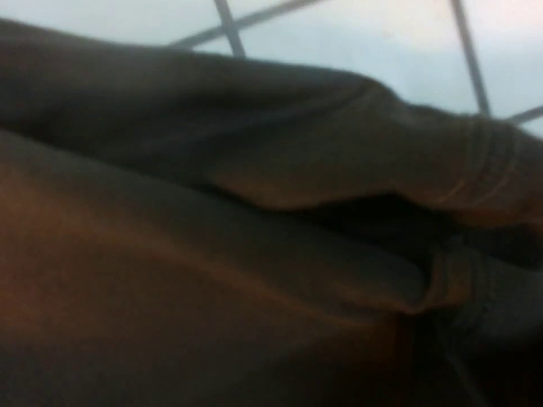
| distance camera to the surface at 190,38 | 0.11 meters |
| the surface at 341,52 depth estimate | 0.11 meters |
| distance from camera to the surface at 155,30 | 0.11 meters |
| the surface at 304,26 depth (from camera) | 0.11 meters |
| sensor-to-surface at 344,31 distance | 0.11 meters |
